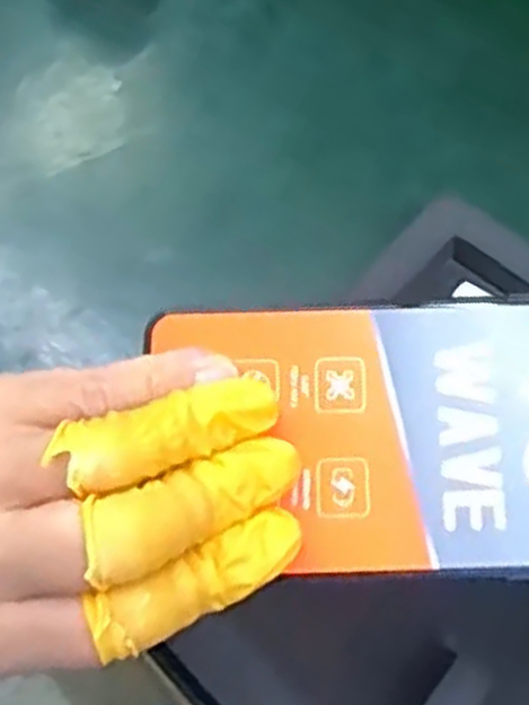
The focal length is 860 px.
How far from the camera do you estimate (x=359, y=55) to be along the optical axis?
1.517 feet

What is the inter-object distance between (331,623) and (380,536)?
4.21 inches

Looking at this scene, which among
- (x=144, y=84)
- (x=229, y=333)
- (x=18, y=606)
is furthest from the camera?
(x=144, y=84)

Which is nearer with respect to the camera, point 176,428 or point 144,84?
point 176,428

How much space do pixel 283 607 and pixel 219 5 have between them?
34.0 cm

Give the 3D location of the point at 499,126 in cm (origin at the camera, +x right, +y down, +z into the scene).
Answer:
(12.6, -12.0, 43.9)

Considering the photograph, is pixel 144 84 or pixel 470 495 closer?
pixel 470 495

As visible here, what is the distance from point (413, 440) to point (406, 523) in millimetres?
22

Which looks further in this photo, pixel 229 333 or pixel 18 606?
pixel 229 333

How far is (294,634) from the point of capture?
1.117 feet

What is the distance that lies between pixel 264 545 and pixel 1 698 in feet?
2.971

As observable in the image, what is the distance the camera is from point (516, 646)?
13.35 inches

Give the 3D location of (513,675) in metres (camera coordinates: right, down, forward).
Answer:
(0.092, 0.114, 0.336)

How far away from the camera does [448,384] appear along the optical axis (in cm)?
25.0

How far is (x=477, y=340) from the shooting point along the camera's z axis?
0.251 metres

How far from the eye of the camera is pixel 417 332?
0.828 feet

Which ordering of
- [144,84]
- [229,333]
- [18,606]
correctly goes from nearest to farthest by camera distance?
[18,606]
[229,333]
[144,84]

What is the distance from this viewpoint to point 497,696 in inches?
13.12

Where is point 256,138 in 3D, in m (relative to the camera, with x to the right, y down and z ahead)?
(-0.004, -0.115, 0.451)

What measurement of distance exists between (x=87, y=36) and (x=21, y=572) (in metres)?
0.357

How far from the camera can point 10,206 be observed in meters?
0.449

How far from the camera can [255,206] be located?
0.436 metres

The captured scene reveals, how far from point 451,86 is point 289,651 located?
0.286 meters
